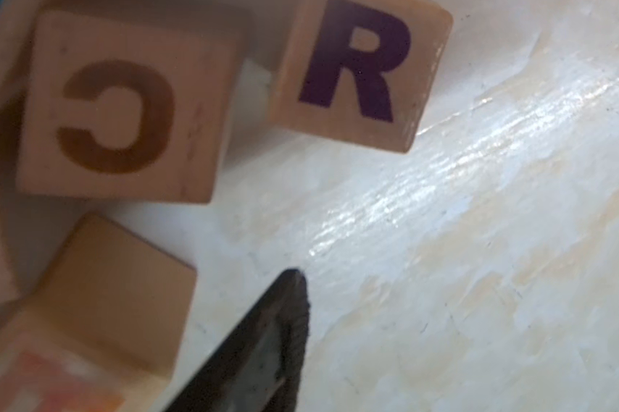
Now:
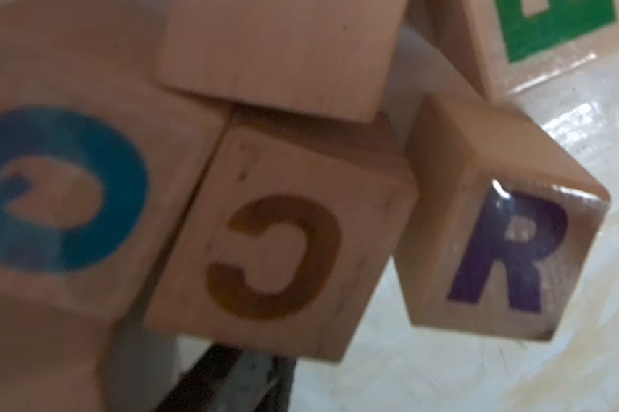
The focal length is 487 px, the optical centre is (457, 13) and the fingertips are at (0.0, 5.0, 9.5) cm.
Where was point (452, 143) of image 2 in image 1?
out of view
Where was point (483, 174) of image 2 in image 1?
out of view
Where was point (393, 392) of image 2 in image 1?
[297, 241]
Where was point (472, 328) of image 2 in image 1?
[327, 132]
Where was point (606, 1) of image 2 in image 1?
out of view
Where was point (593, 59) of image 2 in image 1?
out of view
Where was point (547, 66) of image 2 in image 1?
out of view
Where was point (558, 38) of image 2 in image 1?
out of view
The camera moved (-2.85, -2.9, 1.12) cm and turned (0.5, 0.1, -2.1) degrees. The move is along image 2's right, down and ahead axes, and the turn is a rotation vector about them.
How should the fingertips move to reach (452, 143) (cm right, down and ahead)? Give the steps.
Match in image 1: out of view, so can't triangulate
Depth ≈ 8.5 cm
Right of the camera ≈ -0.1 cm
Down from the camera ≈ 2.1 cm
Offset = (right, down, depth) − fingertips = (-0.1, 2.1, 8.5) − (0.0, 5.0, 9.5) = (-0.1, -2.9, -1.0) cm
Between the fingers? no
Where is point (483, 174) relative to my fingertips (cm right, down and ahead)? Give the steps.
Match in image 1: out of view, so can't triangulate
Depth ≈ 7.8 cm
Right of the camera ≈ 0.4 cm
Down from the camera ≈ 2.4 cm
Offset = (right, down, depth) − fingertips = (0.4, 2.4, 7.8) − (0.0, 5.0, 9.5) = (0.4, -2.6, -1.7) cm
Between the fingers? no
